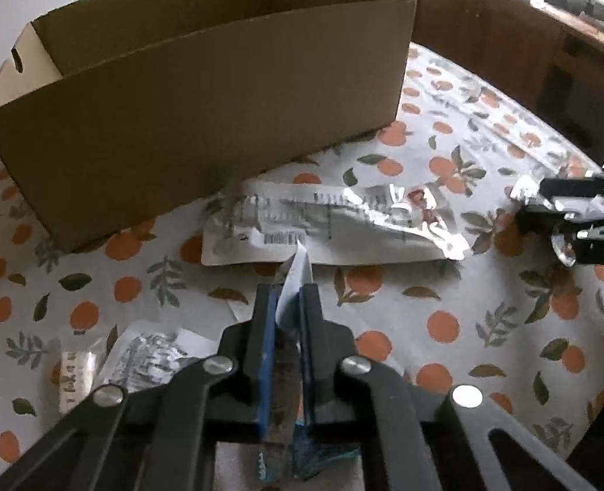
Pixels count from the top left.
Q1. Where along the depth axis is the spot at pixel (220, 3), counting from the camera? Tell me briefly.
A1. The distance from the camera to the spot at pixel (220, 3) is 34 cm.

Q2. The spot at pixel (117, 5) — depth? Tell me briefly.
A2. From where the picture was taken, the spot at pixel (117, 5) is about 28 cm away.

Q3. Tell me the depth offset from the spot at pixel (130, 242) to the spot at pixel (414, 128). Tell me briefly.
A3. Depth-wise, the spot at pixel (414, 128) exceeds the spot at pixel (130, 242) by 9 cm.

Q4. Guess how far the spot at pixel (576, 104) is from the lens. Tell me briefly.
A4. From where the picture was taken, the spot at pixel (576, 104) is about 96 cm away.

